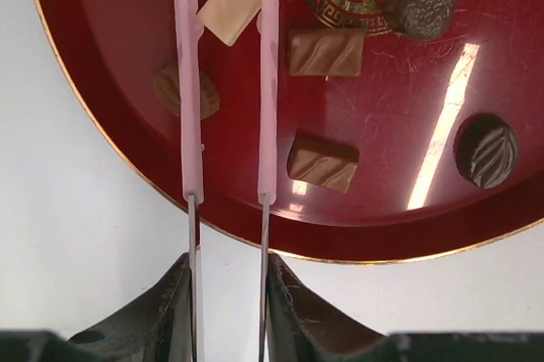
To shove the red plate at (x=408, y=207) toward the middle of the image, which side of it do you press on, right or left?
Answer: Right
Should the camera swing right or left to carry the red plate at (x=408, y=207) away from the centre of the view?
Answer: Left
